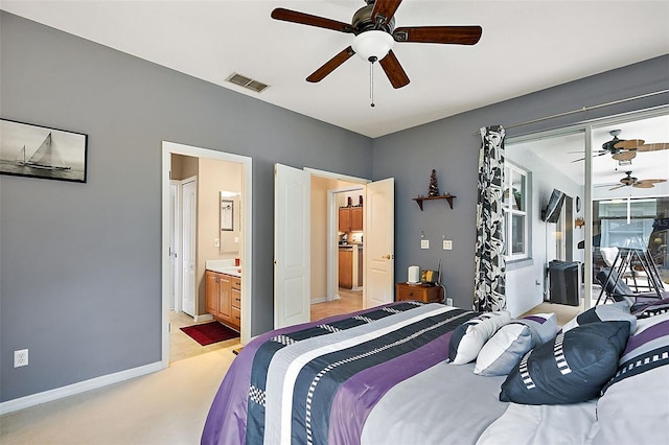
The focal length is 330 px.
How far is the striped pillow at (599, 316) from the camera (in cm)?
158.9
